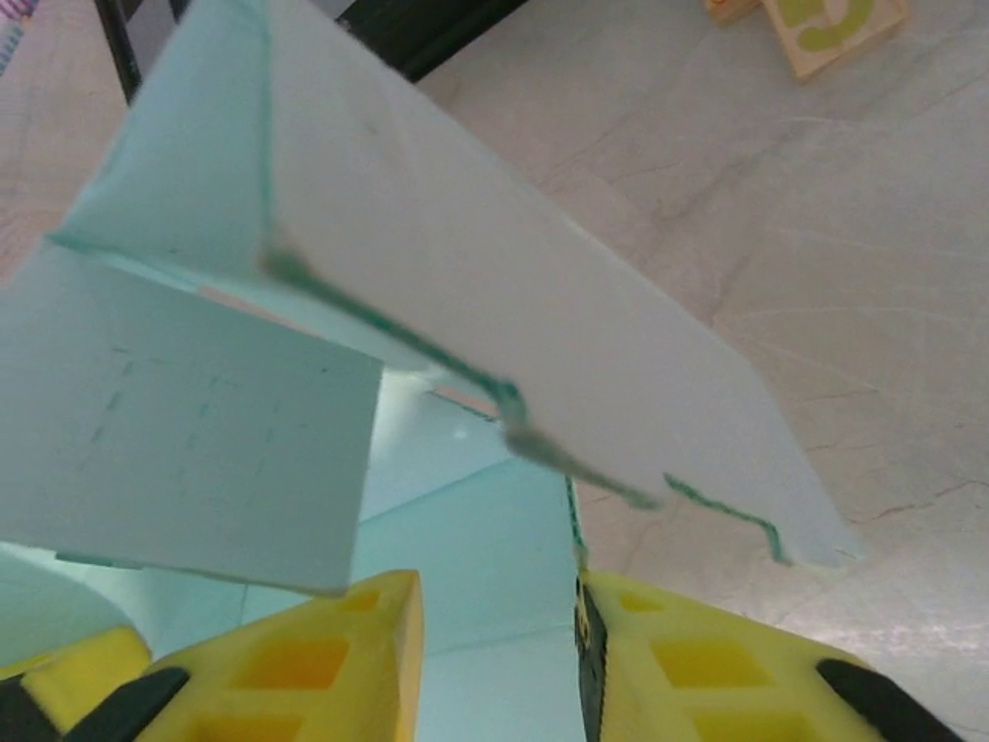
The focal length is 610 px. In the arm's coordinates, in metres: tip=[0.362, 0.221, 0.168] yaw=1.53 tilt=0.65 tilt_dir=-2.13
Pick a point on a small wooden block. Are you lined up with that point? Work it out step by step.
Small wooden block: at (822, 31)
Spot straight below the gripper: (731, 413)
Offset right in the picture ≈ 0.024 m
Offset up in the picture ≈ 0.118 m
Picture right, in the arm's axes = (cos(yaw), sin(yaw)) = (cos(1.53), sin(1.53)) = (0.041, 0.999)
Picture up, in the arm's axes = (-sin(yaw), cos(yaw)) = (-0.999, 0.041)
Move = offset right × picture right + offset up × picture up = 0.024 × (0.041, 0.999) + 0.118 × (-0.999, 0.041) = (-0.117, 0.029) m
Goal = tip + move = (0.362, 0.221) + (-0.117, 0.029) = (0.245, 0.250) m
Length of the move = √((-0.117)² + 0.029²) = 0.121 m
Lined up (within 0.02 m)? 0.121 ≥ 0.02, so no
